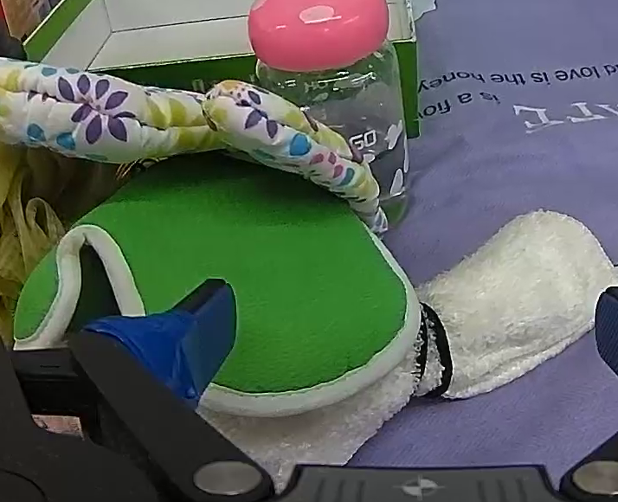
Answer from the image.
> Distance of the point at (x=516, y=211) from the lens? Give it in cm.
32.8
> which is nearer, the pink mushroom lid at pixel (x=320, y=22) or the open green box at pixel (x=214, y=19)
pink mushroom lid
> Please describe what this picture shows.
A robot gripper is positioned over a purple cloth on which lie a green padded item with white trim, a white fluffy cloth with a black band, a floral padded item, a pink-lidded clear jar and a green box.
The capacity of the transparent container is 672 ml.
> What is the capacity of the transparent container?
672 ml
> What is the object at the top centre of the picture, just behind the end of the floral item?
It is a clear jar with a rounded pink lid.
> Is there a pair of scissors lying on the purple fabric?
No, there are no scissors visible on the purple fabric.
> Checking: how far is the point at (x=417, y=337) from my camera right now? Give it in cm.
22.0
